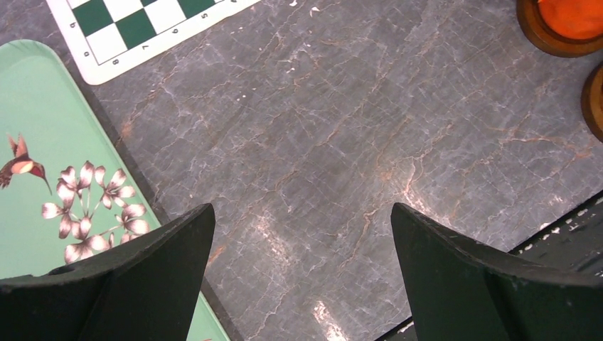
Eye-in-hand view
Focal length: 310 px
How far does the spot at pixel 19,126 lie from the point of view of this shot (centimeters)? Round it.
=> Around 33 cm.
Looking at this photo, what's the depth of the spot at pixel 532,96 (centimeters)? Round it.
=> Around 33 cm.
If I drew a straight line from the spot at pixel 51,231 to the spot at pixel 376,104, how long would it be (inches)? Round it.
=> Around 15 in.
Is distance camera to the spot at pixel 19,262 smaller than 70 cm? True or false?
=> True.
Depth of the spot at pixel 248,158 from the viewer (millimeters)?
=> Around 329 mm.
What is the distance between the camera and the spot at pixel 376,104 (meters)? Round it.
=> Around 0.33 m.
